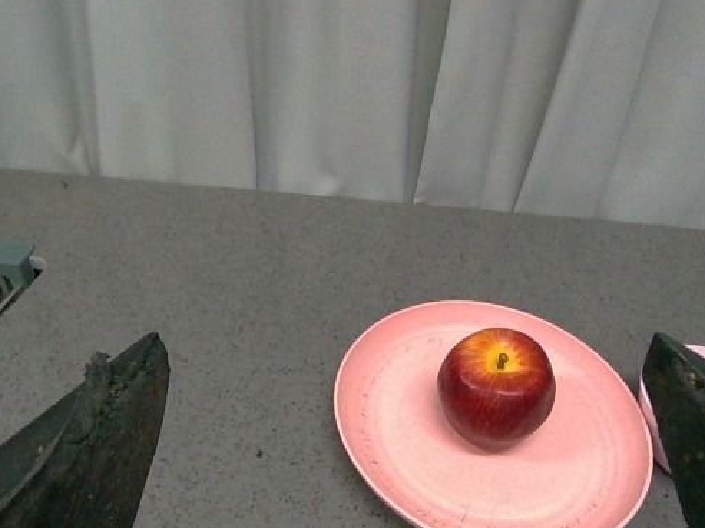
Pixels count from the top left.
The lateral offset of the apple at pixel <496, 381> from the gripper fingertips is 8.9 cm to the right.
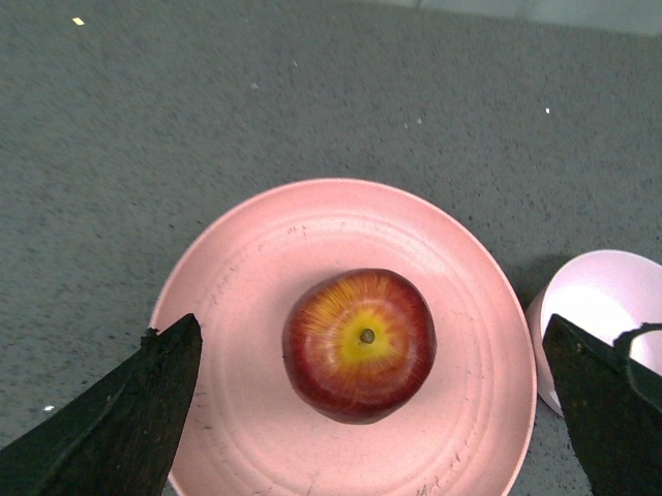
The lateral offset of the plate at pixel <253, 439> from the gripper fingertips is 5.4 cm to the left.
